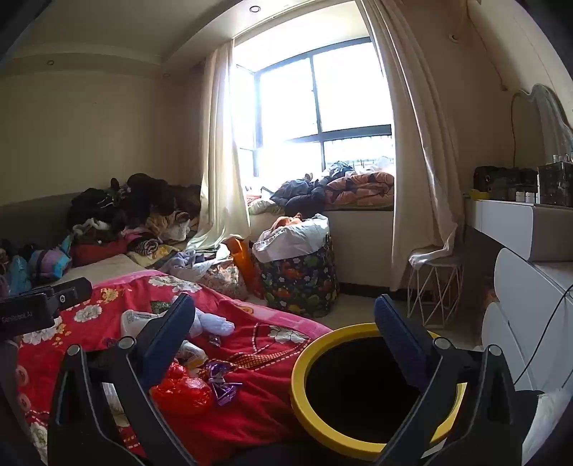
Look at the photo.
Query: Report the depth value at pixel column 203, row 127. [meters]
Result: 1.89
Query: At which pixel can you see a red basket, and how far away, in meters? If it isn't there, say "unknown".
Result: unknown
